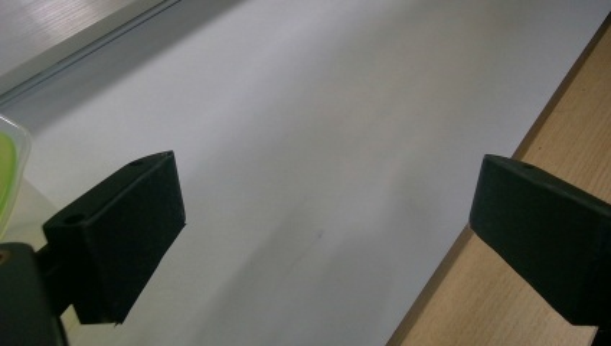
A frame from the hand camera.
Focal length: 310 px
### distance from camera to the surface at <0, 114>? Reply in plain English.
Estimated at 18.6 centimeters.

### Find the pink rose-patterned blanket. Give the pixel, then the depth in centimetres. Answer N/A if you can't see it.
N/A

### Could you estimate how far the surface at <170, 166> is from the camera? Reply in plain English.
I'd say 9.0 centimeters.

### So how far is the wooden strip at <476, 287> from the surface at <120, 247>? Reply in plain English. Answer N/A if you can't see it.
Close to 13.6 centimeters.

